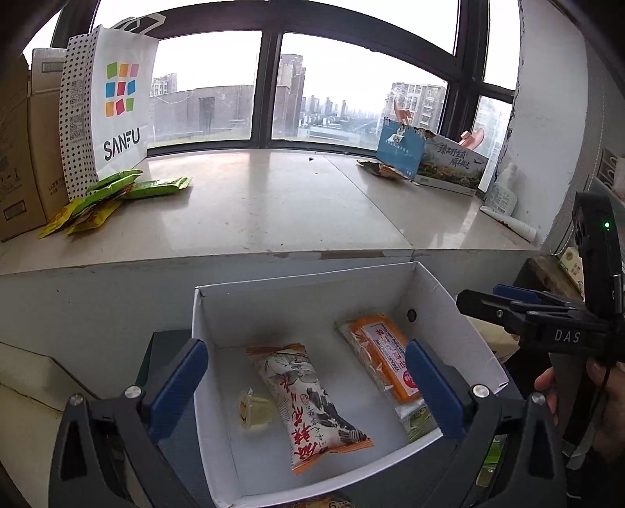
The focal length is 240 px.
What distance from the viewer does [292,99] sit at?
0.616 m

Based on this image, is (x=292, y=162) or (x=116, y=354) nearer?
(x=116, y=354)

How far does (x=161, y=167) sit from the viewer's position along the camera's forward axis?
1.577 ft

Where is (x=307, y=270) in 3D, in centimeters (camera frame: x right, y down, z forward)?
(-0.1, 0.0, 28.8)

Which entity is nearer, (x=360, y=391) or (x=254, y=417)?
(x=254, y=417)

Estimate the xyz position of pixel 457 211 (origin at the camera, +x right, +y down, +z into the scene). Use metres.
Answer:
(0.363, -0.144, 0.492)

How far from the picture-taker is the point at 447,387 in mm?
67

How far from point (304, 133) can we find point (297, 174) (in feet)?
1.080

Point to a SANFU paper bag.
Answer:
(113,102)

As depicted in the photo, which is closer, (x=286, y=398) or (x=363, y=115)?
(x=286, y=398)

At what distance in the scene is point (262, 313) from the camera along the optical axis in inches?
10.61

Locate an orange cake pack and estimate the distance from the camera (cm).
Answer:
(385, 356), 26.1 cm

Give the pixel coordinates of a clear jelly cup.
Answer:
[256,410]

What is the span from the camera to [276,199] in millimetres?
379

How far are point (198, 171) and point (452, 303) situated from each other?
529 millimetres

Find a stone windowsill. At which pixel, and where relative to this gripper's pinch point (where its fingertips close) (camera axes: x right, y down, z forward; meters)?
(254, 206), offset (-0.081, -0.131, 0.218)

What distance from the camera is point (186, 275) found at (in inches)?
10.00

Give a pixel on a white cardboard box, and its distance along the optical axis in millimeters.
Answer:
(312, 296), 278 millimeters

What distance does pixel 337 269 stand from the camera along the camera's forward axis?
0.297 metres

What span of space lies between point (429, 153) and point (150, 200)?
660mm

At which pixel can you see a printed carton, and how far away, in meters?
(441,164), 0.561 meters

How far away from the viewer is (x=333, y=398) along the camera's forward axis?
0.839ft

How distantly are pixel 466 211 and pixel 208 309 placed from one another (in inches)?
24.12
